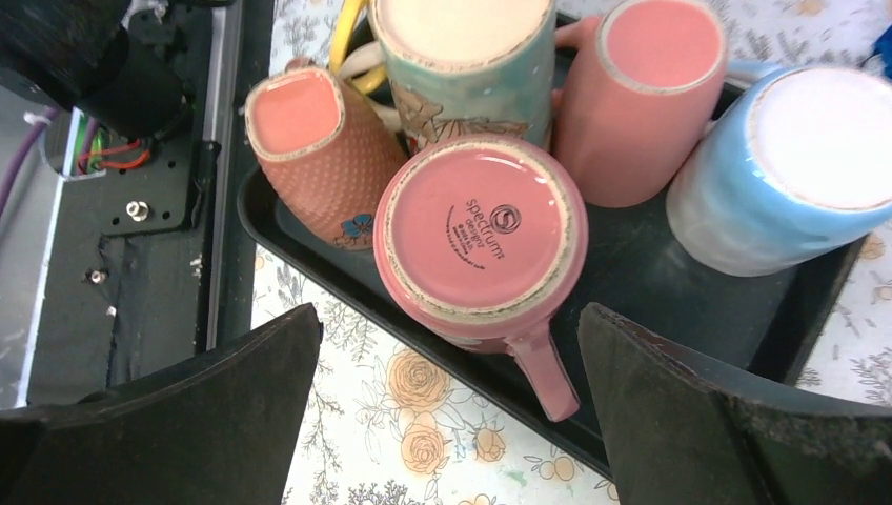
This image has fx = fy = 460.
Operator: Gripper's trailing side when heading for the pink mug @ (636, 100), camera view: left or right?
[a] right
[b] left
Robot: [b] left
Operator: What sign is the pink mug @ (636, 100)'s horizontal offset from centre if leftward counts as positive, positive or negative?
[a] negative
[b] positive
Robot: [a] negative
